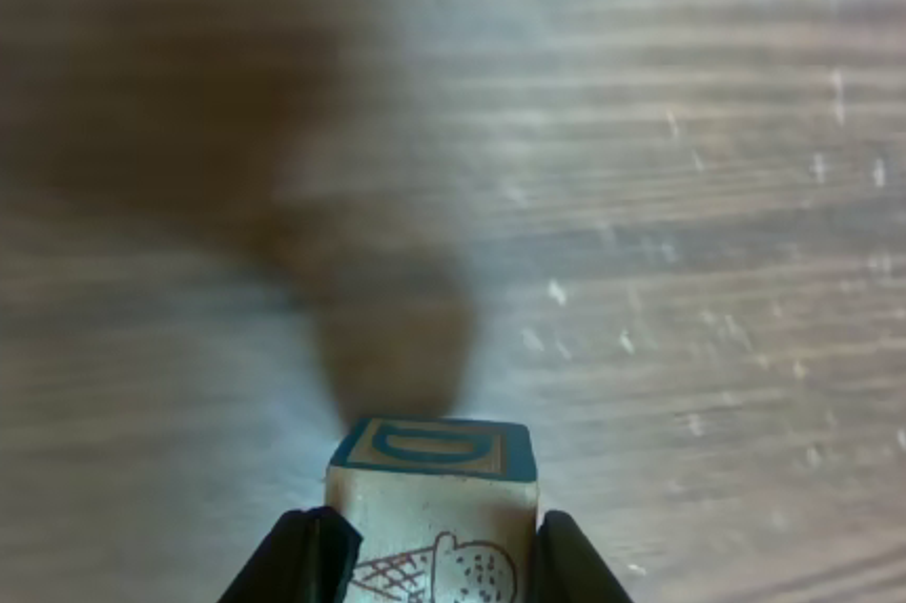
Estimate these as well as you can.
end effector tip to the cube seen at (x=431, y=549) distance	0.2 inches.
